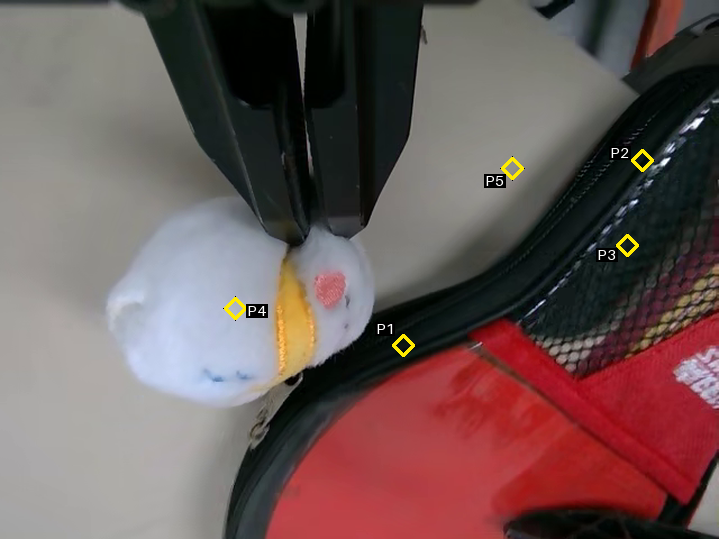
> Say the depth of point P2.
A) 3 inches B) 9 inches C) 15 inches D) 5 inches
D
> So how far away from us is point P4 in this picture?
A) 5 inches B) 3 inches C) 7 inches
B
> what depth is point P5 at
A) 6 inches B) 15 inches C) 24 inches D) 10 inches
A
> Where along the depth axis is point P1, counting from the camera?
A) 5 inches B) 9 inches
A
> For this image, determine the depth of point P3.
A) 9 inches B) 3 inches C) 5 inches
C
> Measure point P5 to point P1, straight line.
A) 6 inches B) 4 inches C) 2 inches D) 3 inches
D
